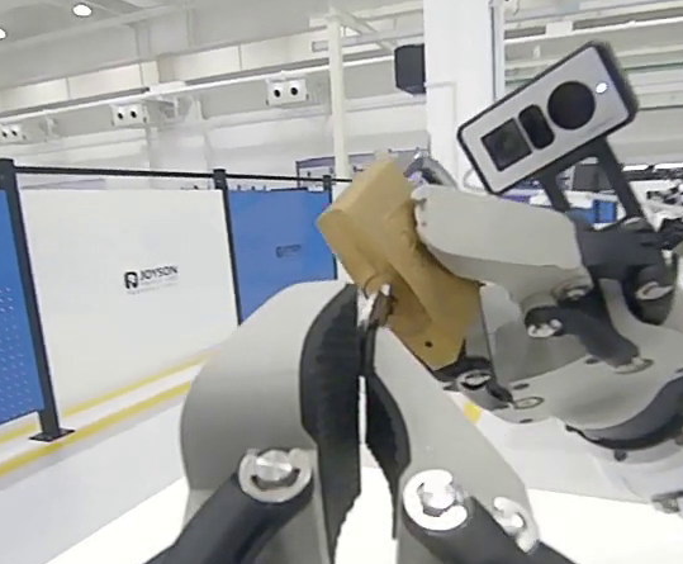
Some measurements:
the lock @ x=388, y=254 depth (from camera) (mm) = 142
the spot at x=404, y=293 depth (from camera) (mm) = 144
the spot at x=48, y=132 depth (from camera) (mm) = 7410
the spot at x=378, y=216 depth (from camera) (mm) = 145
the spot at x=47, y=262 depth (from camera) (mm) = 2670
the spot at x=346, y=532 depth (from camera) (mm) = 615
